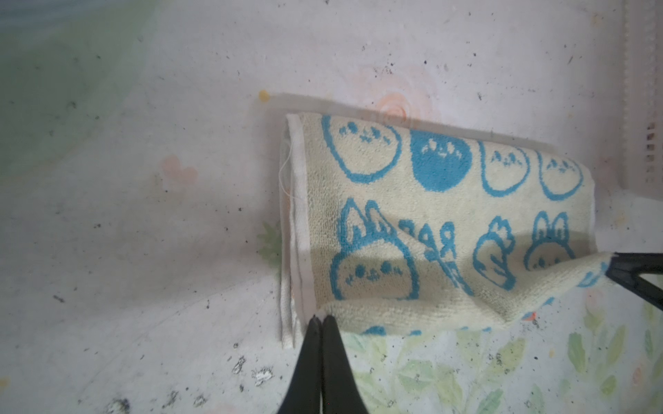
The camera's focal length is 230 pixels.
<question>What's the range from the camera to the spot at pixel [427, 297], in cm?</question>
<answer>Around 12.5 cm.</answer>
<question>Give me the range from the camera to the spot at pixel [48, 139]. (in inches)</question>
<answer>The depth is 4.0 in.</answer>
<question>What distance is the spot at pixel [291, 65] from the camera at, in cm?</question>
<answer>Approximately 13.6 cm.</answer>
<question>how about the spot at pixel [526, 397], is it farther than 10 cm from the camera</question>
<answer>yes</answer>
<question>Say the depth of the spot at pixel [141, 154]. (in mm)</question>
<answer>Somewhere near 113 mm.</answer>
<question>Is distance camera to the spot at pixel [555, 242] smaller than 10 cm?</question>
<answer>no</answer>
